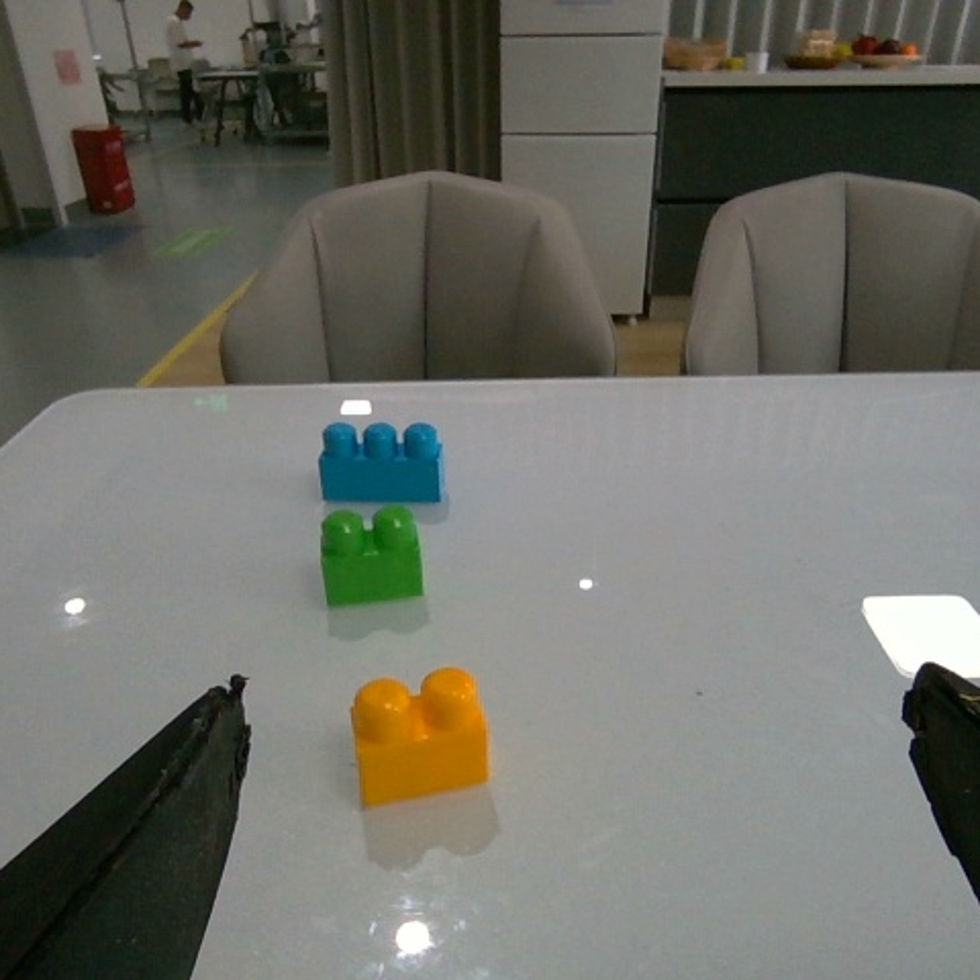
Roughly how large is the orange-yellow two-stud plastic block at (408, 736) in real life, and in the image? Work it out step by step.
Actual span ≈ 6.1 cm
Edges: (355, 745), (484, 724)
Span in the image = √((484 − 355)² + (745 − 724)²) = 131 px
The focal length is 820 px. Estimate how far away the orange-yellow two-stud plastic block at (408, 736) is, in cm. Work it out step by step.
Distance = focal length × actual span ÷ span in the image = 820 × 6.1 ÷ 131 = 38.2 cm
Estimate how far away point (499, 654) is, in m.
0.494
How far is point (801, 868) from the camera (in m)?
0.364
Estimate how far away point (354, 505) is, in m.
0.652
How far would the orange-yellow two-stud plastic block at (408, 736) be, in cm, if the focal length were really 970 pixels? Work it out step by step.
Distance = focal length × actual span ÷ span in the image = 970 × 6.1 ÷ 131 = 45.2 cm
